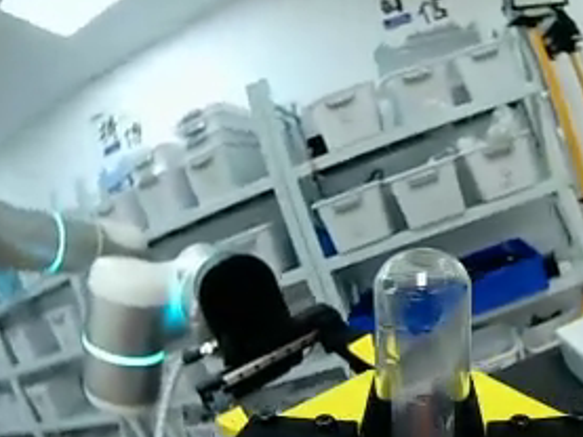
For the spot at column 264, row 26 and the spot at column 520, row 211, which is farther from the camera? spot at column 264, row 26
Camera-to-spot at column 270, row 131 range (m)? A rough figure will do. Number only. 1.9
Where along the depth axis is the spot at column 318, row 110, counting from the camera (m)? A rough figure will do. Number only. 1.9
